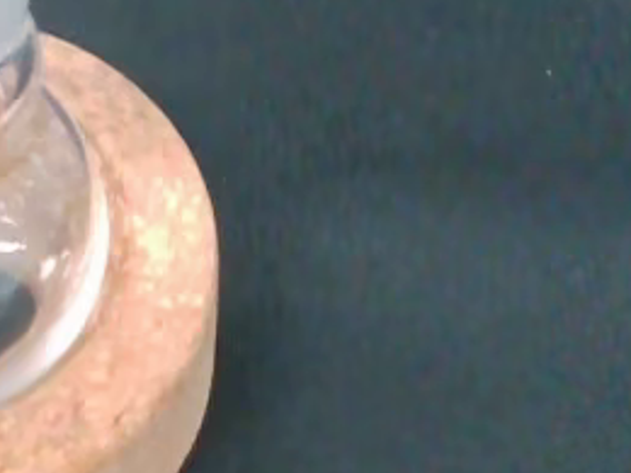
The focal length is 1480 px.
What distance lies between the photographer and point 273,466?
0.882 ft

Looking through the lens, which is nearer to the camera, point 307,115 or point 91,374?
point 91,374

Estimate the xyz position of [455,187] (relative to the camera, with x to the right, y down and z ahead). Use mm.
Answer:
(28, -10, 305)

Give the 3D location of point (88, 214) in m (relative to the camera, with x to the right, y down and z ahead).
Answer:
(-0.037, -0.004, 0.239)

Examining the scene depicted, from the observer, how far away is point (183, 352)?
241 millimetres

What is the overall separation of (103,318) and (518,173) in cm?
10.4

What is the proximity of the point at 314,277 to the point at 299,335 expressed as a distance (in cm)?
1.3

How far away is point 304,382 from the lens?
0.915 feet

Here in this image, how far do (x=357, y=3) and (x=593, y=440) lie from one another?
11.1cm

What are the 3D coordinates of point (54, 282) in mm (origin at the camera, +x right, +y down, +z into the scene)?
(-41, 7, 232)

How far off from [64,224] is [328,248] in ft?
0.249

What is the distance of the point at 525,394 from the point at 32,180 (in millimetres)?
107

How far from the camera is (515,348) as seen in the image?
0.286 metres

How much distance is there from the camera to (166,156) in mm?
259

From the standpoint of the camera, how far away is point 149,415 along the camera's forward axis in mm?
236

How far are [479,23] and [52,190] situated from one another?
0.130 metres

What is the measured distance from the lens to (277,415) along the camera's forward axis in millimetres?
275

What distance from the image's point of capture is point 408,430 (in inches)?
10.84

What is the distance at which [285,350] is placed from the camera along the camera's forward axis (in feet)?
0.926
